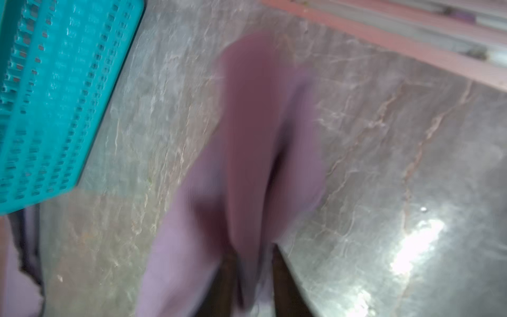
Which way, and how far, should the hand shift sideways to be centered on the teal basket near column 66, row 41? 177 millimetres to the left, more or less.
What's the vertical misalignment between the gripper heading and the teal basket, seen in the wrist cam? Approximately 102 millimetres up.
gripper pushed 280 millimetres where it points... still short of the teal basket? Return a boolean. false
